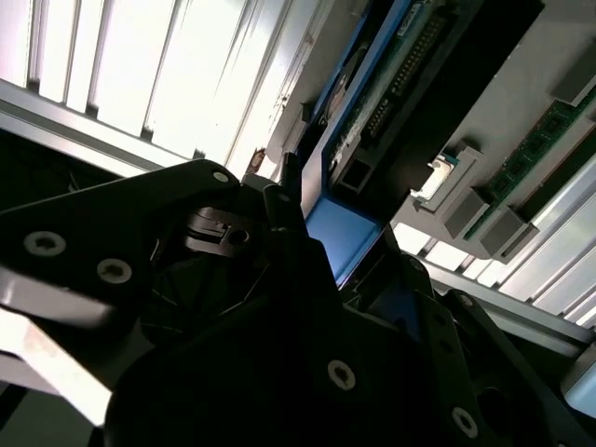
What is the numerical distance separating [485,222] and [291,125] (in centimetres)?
16.6

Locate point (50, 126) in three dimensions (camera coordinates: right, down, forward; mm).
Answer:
(-178, -69, 264)

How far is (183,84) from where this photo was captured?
24.7cm

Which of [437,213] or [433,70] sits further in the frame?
[437,213]

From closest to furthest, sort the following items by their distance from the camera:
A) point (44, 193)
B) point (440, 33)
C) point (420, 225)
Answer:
point (440, 33), point (420, 225), point (44, 193)

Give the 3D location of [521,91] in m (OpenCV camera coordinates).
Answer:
(0.145, -0.084, 0.236)

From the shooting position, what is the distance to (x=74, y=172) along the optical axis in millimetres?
1180

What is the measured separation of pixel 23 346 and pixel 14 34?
25.7 centimetres

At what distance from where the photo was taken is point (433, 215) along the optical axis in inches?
10.97

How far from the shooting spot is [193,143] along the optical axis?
26.9 cm

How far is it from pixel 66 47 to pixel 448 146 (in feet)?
0.862

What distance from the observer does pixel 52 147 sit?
27.1cm

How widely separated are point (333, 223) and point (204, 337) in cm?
5.9

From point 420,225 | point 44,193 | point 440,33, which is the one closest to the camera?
point 440,33

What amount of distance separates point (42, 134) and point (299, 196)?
0.239 metres

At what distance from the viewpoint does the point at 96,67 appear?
243 millimetres

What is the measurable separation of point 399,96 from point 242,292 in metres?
0.069

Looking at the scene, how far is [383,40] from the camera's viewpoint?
0.127 meters

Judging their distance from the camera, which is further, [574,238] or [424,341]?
[574,238]

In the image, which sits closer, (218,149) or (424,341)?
(424,341)

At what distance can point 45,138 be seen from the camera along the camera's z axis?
26.6 centimetres

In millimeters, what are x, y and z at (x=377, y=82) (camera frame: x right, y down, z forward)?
(26, -44, 117)

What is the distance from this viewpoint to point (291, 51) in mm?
236
